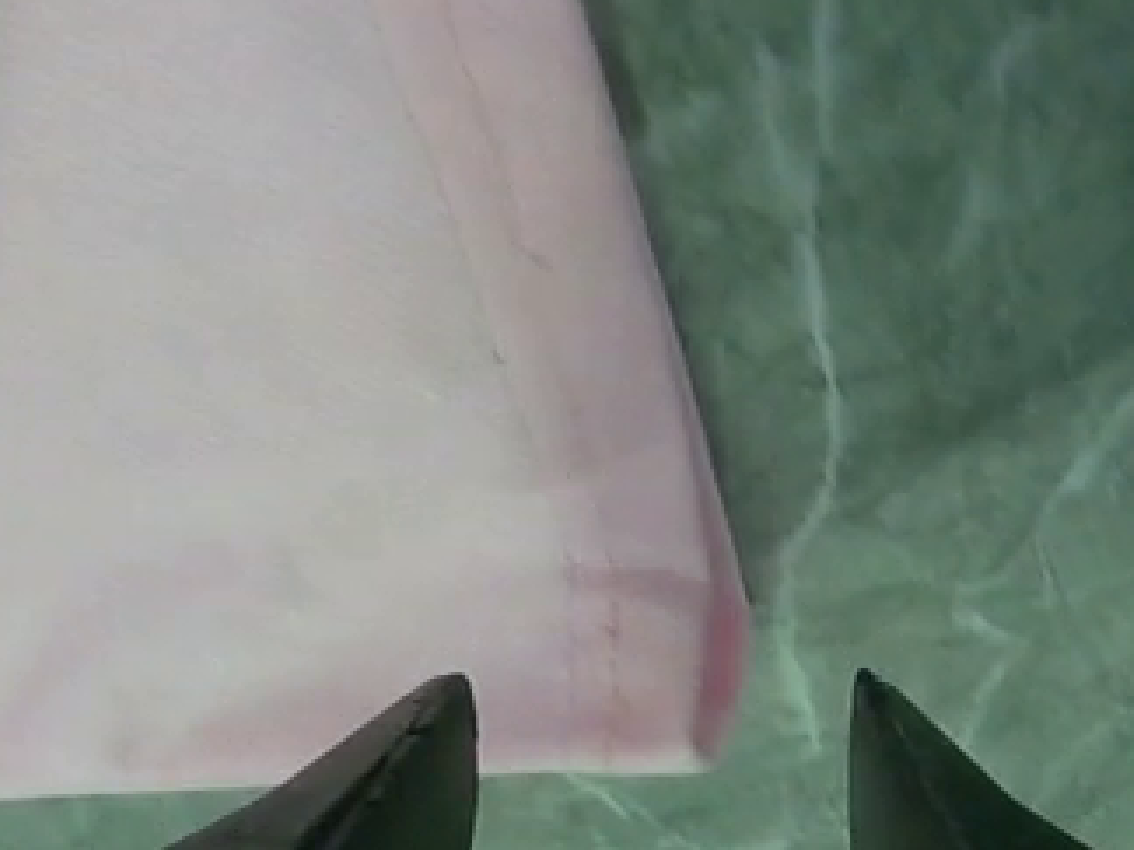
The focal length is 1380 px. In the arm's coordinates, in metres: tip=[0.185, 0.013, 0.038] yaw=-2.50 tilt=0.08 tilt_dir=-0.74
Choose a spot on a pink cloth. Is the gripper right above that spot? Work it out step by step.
Pink cloth: at (113, 323)
Going straight down, the gripper lands at: (669, 514)
Error right in the image ≈ -0.061 m
Error up in the image ≈ 0.029 m
Image right, in the arm's axes = (cos(yaw), sin(yaw)) = (cos(-2.50), sin(-2.50)) = (-0.801, -0.598)
Image up, in the arm's axes = (-sin(yaw), cos(yaw)) = (0.598, -0.801)
Move = error right × image right + error up × image up = -0.061 × (-0.801, -0.598) + 0.029 × (0.598, -0.801) = (0.066, 0.013) m
New position = tip + move = (0.185, 0.013) + (0.066, 0.013) = (0.251, 0.026) m
Distance to move = √(0.066² + 0.013²) = 0.067 m
Lined up (within 0.02 m)? 0.067 ≥ 0.02, so no
